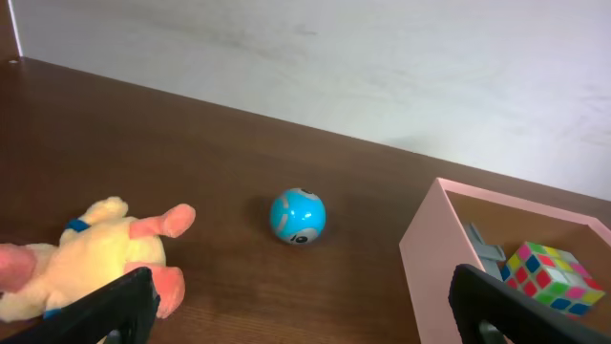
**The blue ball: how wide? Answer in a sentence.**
A gripper closing on the blue ball needs an opening of about 5.7 centimetres.

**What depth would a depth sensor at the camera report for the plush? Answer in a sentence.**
The range from the camera to the plush is 20.3 centimetres.

